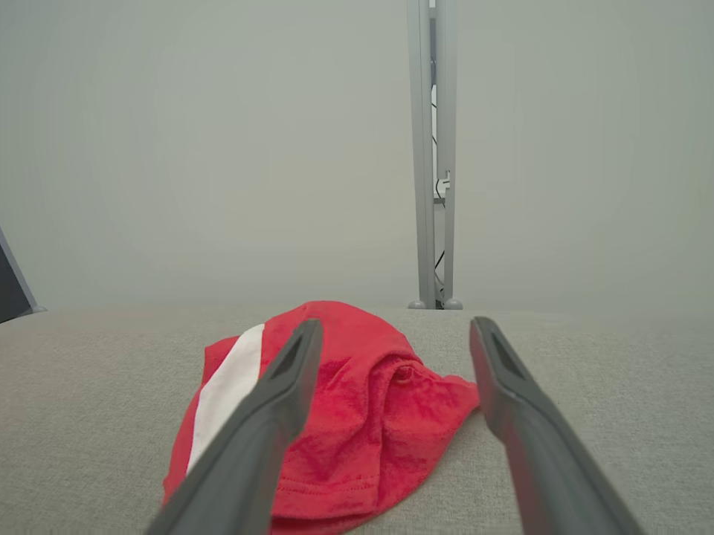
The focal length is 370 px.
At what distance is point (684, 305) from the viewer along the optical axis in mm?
615

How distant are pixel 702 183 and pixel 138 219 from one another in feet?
3.432

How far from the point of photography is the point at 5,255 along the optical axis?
88.6 cm

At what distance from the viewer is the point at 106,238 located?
81.8 cm

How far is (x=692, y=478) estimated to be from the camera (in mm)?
187

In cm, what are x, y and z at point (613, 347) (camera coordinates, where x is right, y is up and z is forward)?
(25.2, -7.8, 32.9)

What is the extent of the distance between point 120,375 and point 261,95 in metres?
0.514

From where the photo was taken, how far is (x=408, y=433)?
0.692ft

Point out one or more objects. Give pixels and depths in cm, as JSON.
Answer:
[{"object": "garment", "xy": [361, 423], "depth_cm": 20.3}]

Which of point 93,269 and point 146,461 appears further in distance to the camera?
point 93,269

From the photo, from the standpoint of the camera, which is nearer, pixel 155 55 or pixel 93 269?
pixel 155 55

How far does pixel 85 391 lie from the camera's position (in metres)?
0.339

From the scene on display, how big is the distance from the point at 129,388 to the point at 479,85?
0.633m

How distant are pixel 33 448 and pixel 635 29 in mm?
859

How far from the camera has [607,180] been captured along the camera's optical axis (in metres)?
0.591

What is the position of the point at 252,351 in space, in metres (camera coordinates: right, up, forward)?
(-0.068, -0.055, 0.240)

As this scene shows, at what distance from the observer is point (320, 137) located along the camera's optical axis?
26.62 inches
